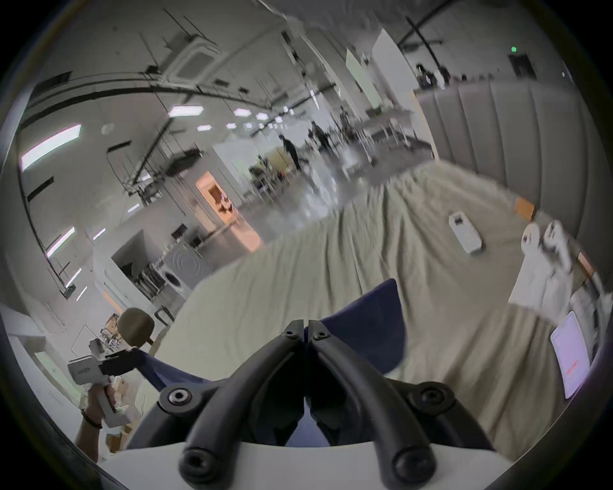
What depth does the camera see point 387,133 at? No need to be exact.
Roughly 3.7 m
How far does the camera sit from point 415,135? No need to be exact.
Roughly 2.5 m
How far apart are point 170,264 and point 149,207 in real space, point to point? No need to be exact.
Roughly 6.0 m
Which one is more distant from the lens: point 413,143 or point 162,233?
Point 162,233
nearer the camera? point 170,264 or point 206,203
Point 170,264
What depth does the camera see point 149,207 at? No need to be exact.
Roughly 5.6 m
